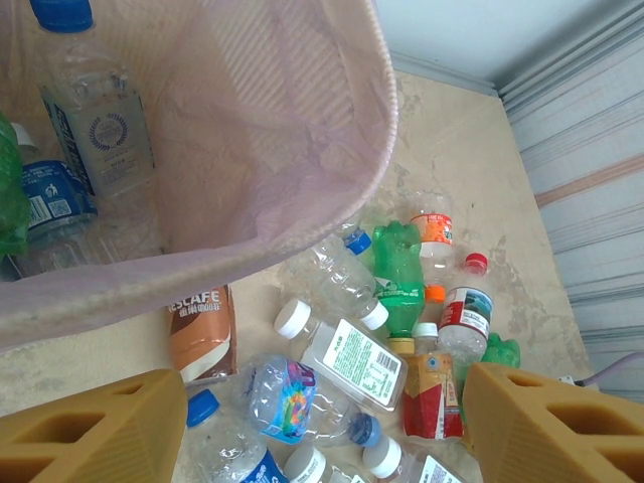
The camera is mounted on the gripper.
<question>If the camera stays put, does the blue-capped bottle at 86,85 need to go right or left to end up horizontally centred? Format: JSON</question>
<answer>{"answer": "right"}</answer>
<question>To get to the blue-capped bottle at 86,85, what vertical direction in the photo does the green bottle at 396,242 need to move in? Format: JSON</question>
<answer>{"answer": "up"}</answer>
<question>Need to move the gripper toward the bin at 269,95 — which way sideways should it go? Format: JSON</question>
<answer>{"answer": "left"}</answer>
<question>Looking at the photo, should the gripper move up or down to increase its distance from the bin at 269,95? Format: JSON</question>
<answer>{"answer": "down"}</answer>
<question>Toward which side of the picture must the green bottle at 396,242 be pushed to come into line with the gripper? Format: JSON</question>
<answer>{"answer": "left"}</answer>
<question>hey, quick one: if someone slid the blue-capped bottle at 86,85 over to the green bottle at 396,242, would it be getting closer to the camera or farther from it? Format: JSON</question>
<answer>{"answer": "farther"}</answer>
